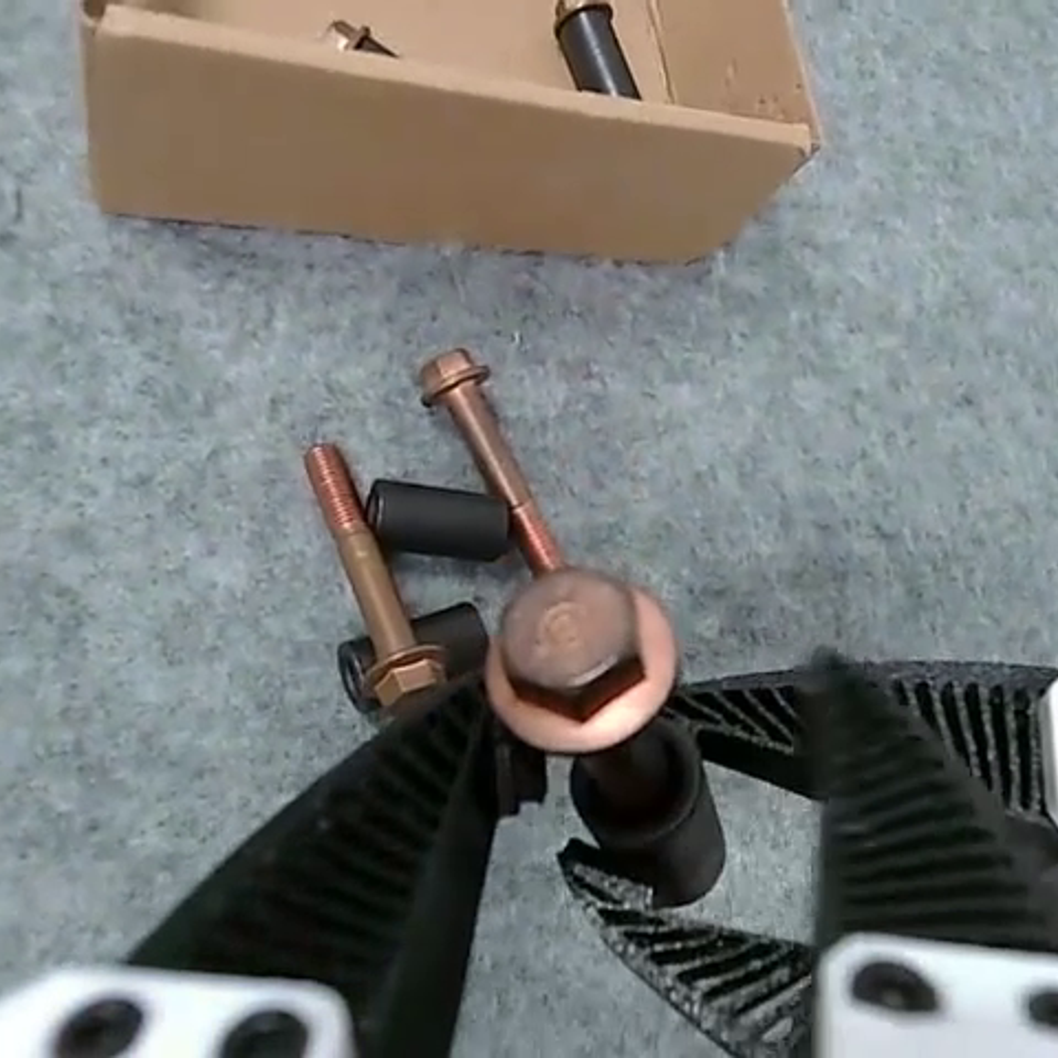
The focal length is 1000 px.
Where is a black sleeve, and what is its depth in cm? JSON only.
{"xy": [437, 521], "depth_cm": 24.7}
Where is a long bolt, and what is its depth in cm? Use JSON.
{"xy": [492, 463], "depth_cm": 26.4}
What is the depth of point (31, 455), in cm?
23.8
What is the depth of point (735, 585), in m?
0.294
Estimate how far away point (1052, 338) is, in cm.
38.6
